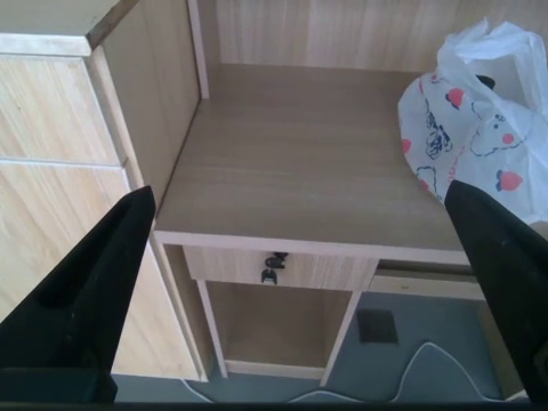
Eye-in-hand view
For this image, determine the depth of pixel (214, 365). 94.9 cm
Pick the nearer of pixel (330, 315) and pixel (293, 21). pixel (293, 21)
Find the distance between pixel (271, 216) and the camera. 49.6 cm
Estimate the real-world distance between pixel (345, 305) and pixel (271, 216). 26.7 cm
Compute the depth of pixel (160, 233) in camera coordinates. 47.8 cm
From where this photo was taken, how far away is pixel (361, 130)? 61.5 cm
How far apart are pixel (330, 315) and pixel (214, 365) in real space, point to point? 34.6 cm
distance pixel (160, 233) and pixel (293, 21) 44.6 cm
